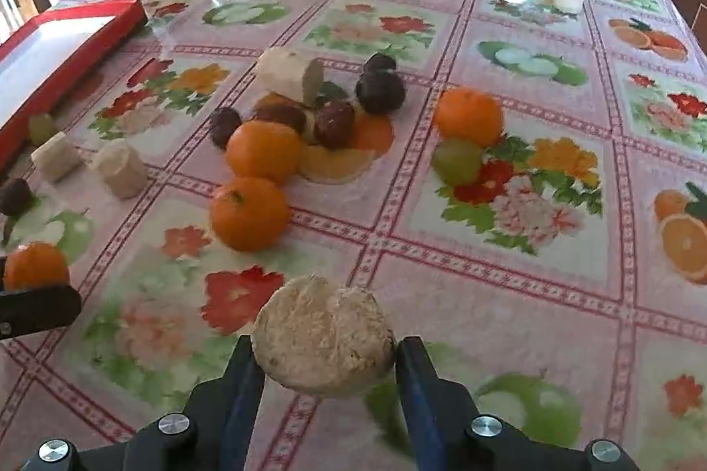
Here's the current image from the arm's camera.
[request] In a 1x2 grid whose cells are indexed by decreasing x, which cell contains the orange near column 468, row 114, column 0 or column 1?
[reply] column 0
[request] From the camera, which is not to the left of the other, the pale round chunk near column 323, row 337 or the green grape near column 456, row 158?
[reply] the green grape
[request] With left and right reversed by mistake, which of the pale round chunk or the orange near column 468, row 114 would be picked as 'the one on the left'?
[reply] the orange
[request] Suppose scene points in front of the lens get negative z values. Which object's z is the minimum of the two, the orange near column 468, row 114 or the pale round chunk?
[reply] the orange
